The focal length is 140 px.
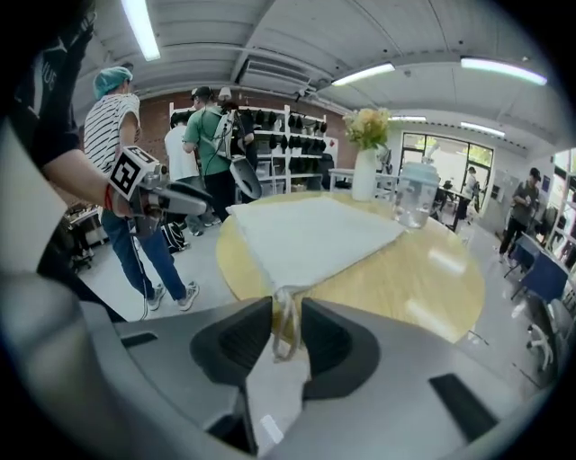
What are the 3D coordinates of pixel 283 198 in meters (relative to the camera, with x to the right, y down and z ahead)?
(-0.023, -0.114, 0.470)

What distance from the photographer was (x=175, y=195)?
19.1 cm

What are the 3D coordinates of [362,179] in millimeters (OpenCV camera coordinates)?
(235, -168, 399)

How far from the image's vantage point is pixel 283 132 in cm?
228.9

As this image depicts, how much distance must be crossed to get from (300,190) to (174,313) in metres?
2.96

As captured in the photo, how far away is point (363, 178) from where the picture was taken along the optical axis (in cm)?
39.6

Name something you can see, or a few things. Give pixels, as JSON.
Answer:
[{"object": "clear water jar", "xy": [416, 200]}]

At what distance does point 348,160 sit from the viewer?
14.365ft

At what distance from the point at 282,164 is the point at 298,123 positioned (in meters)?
0.93

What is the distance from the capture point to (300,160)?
272.1cm

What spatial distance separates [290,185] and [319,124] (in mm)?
1597

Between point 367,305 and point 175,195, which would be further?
point 175,195

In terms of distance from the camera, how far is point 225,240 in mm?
239

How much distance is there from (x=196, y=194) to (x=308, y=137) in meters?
3.11

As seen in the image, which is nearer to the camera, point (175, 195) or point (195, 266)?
point (175, 195)

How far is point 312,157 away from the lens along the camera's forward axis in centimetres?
287.3

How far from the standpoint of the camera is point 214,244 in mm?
1533

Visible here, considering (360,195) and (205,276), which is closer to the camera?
(360,195)
